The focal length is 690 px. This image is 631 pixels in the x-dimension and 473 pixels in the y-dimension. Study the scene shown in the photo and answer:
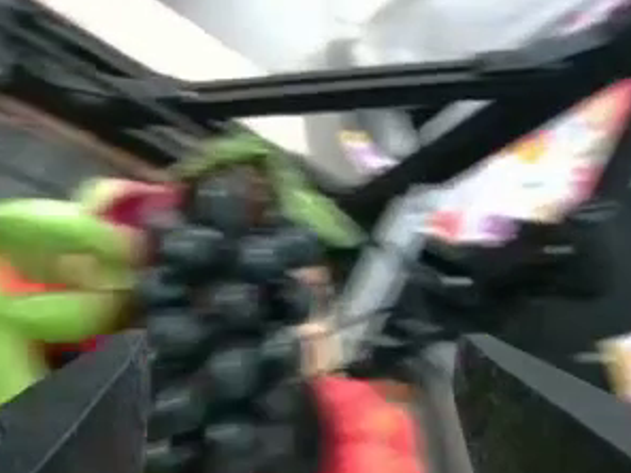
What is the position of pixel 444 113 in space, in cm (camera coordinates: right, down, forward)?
(8.9, -8.6, 49.6)

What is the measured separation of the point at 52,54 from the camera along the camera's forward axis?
380 mm

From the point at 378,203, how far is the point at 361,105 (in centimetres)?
10.8

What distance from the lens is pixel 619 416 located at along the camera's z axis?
7.9 cm

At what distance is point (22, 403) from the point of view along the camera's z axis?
0.245ft

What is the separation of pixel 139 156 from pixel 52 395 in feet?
1.241

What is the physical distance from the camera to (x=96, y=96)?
391 millimetres

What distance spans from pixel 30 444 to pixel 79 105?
1.187 feet

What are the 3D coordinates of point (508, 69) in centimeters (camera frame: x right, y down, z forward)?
(11.8, -10.4, 44.1)

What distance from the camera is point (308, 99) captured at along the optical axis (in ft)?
1.359

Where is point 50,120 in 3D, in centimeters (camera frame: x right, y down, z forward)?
(-15.9, -7.0, 40.0)

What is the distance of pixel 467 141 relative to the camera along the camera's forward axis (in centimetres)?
49.8

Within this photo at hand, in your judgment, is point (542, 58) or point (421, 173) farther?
point (421, 173)

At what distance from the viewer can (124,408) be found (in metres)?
0.085

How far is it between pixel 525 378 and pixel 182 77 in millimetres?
397

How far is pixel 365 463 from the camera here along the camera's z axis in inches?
11.49

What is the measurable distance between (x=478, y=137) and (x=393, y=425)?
9.63 inches

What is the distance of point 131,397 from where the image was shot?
0.088 metres

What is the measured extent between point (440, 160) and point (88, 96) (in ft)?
0.823
